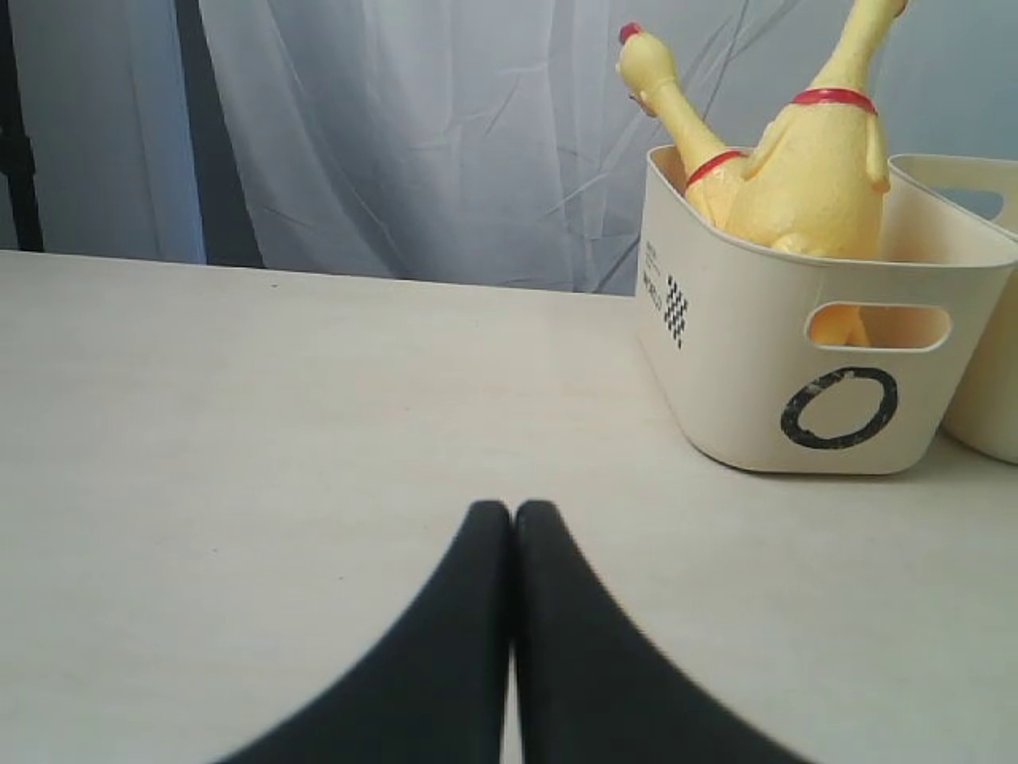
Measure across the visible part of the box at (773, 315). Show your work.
Physical span ≈ 23.7 cm
Opposite edges: (636, 300), (979, 338)
Apparent span = √((979 − 636)² + (338 − 300)²) = 345 px
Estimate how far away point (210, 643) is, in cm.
34.8
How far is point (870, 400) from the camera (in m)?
0.454
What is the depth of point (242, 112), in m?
0.952
